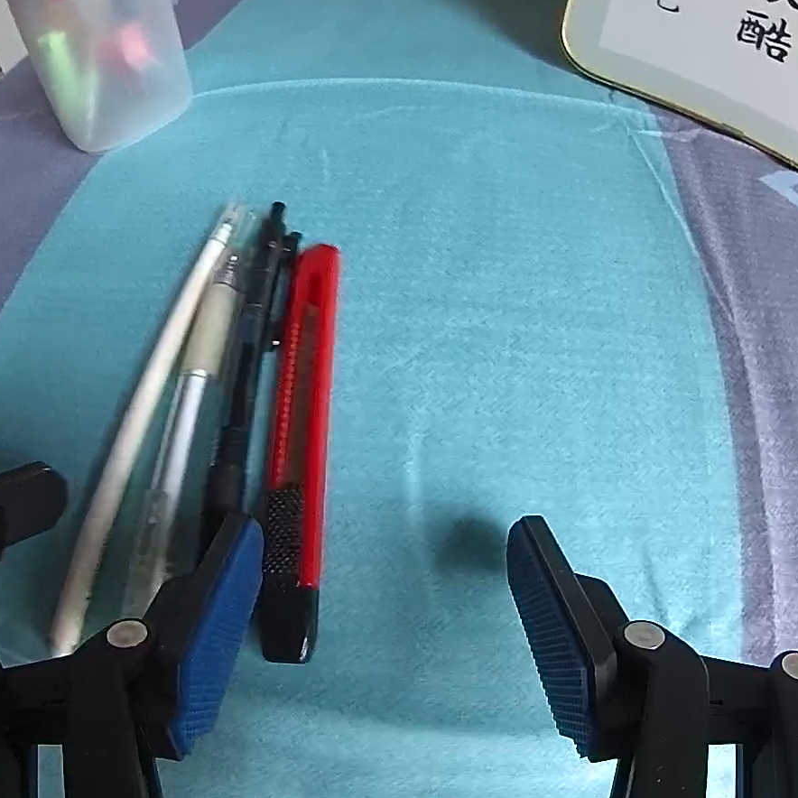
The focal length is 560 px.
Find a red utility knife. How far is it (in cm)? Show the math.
Location: (301, 418)
Endpoints: (267, 450), (327, 455)
Apparent span = sqrt((327 - 267)**2 + (455 - 450)**2) = 60 px
Actual span ~ 1.5 cm
Distance from the camera = focal length * actual span / apparent span = 560 * 1.5 / 60 = 14.0 cm
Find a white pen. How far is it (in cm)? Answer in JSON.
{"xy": [139, 426], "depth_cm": 14.3}
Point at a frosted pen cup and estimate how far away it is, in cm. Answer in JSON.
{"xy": [104, 46], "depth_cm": 17.9}
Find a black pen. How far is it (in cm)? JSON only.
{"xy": [247, 362], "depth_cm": 15.1}
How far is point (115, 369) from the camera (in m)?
0.16
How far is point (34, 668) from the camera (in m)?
0.07
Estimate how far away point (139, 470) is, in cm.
14.0
